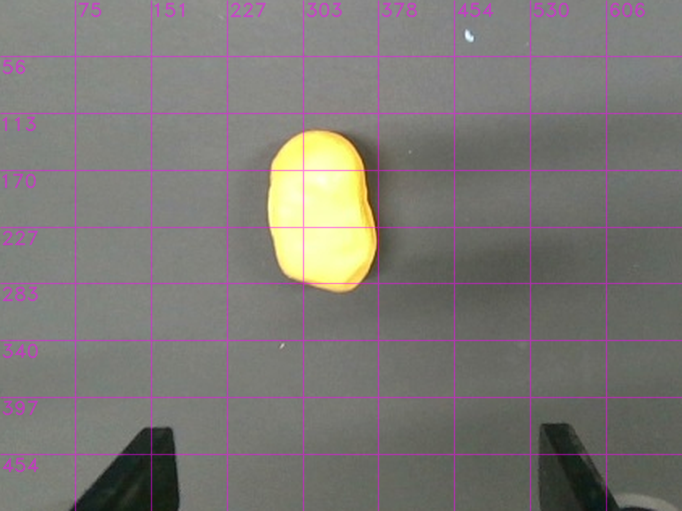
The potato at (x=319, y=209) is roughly 57 mm across.
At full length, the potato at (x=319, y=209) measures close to 91 mm.
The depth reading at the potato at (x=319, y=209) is 337 mm.
